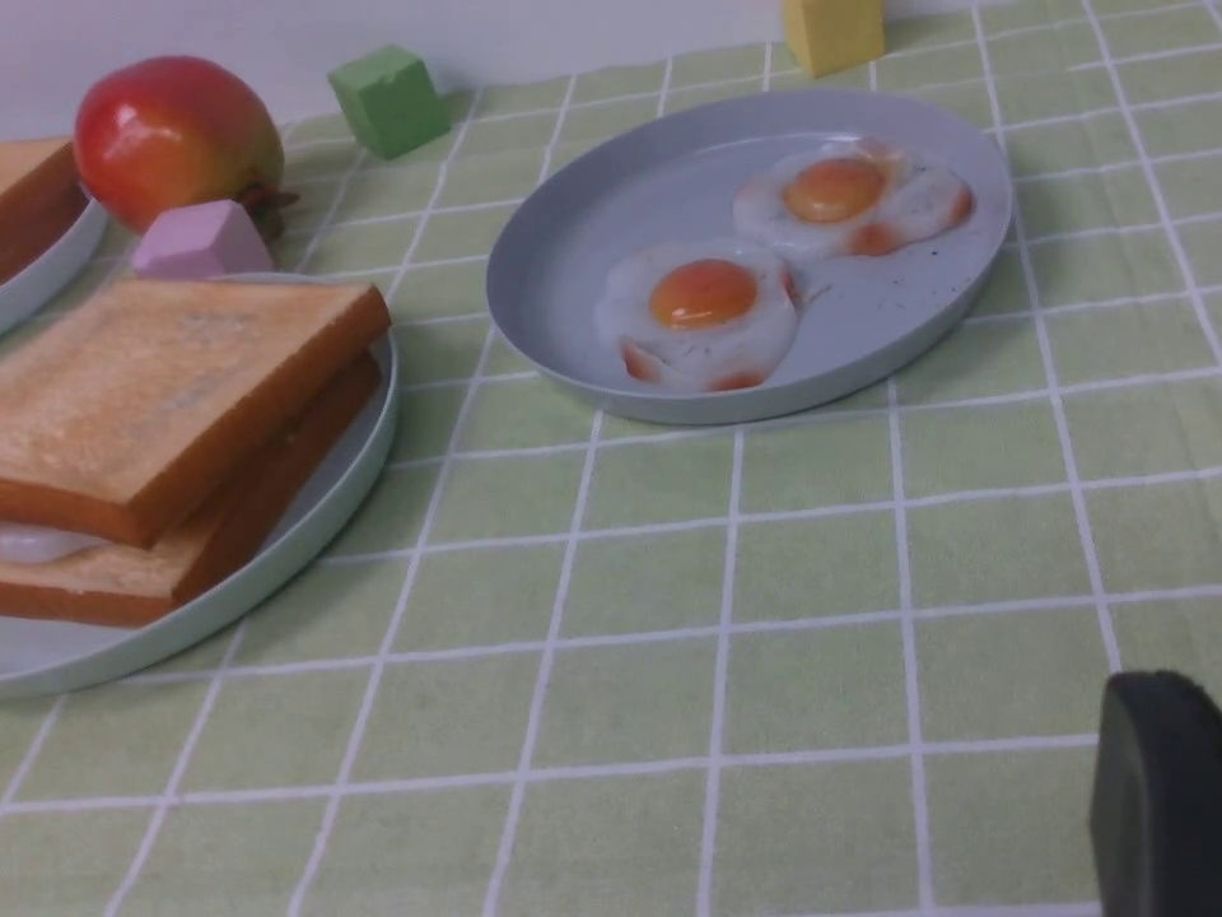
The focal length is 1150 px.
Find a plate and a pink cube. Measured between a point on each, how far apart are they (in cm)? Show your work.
Plate: pixel (639, 195), depth ≈ 46.6 cm
Pink cube: pixel (204, 243), depth ≈ 43.7 cm
Difference in the image plane ≈ 16.3 cm
Depth difference = 46.6 − 43.7 = 2.9 cm
Total distance = √(difference in the image plane² + depth difference²) = √(16.3² + 2.9²) = 16.6 cm
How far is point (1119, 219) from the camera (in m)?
0.40
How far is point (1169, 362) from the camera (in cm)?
34.2
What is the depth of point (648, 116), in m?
0.52
